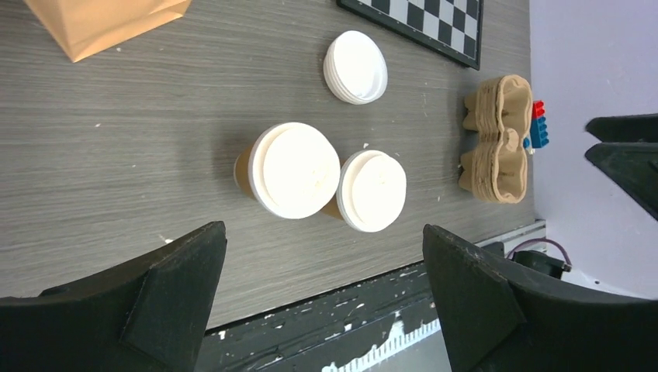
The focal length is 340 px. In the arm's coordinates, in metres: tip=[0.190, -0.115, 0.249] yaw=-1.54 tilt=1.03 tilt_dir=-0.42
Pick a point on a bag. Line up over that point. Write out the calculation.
Bag: pixel (90, 25)
Spot straight below the gripper: (191, 207)
Offset right in the picture ≈ -0.086 m
Offset up in the picture ≈ 0.133 m
Picture right, in the arm's axes = (cos(yaw), sin(yaw)) = (cos(-1.54), sin(-1.54)) = (0.031, -1.000)
Picture up, in the arm's axes = (-sin(yaw), cos(yaw)) = (1.000, 0.031)
Move = offset right × picture right + offset up × picture up = -0.086 × (0.031, -1.000) + 0.133 × (1.000, 0.031) = (0.130, 0.090) m
New position = tip + move = (0.190, -0.115) + (0.130, 0.090) = (0.320, -0.025) m
Length of the move = √(0.130² + 0.090²) = 0.158 m
Already lined up (within 0.02 m)? 0.158 ≥ 0.02, so no
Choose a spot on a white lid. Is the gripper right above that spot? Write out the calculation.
White lid: pixel (293, 159)
Spot straight below the gripper: (191, 207)
Offset right in the picture ≈ 0.064 m
Offset up in the picture ≈ 0.045 m
Picture right, in the arm's axes = (cos(yaw), sin(yaw)) = (cos(-1.54), sin(-1.54)) = (0.031, -1.000)
Picture up, in the arm's axes = (-sin(yaw), cos(yaw)) = (1.000, 0.031)
Move = offset right × picture right + offset up × picture up = 0.064 × (0.031, -1.000) + 0.045 × (1.000, 0.031) = (0.047, -0.063) m
New position = tip + move = (0.190, -0.115) + (0.047, -0.063) = (0.237, -0.178) m
Length of the move = √(0.047² + (-0.063)²) = 0.079 m
Lined up (within 0.02 m)? 0.079 ≥ 0.02, so no
